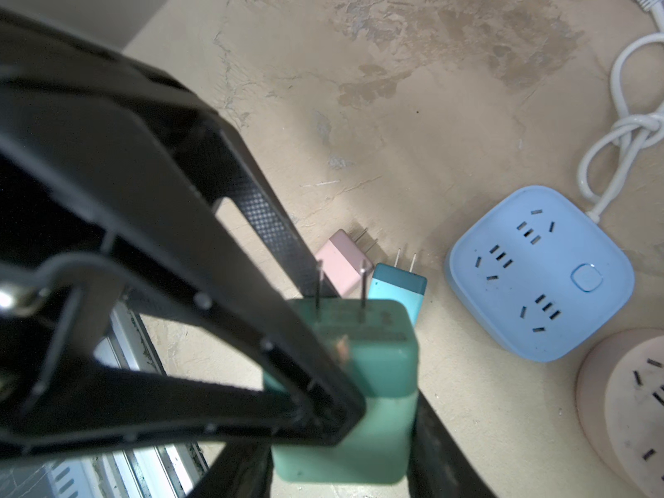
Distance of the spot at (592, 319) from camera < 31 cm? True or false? true
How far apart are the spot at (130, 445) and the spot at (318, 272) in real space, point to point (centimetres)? 5.7 cm
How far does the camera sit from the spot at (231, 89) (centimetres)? 31.1 cm
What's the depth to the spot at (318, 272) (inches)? 3.6 in
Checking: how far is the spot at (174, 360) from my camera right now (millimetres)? 272 mm
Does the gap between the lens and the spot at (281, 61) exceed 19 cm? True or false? true
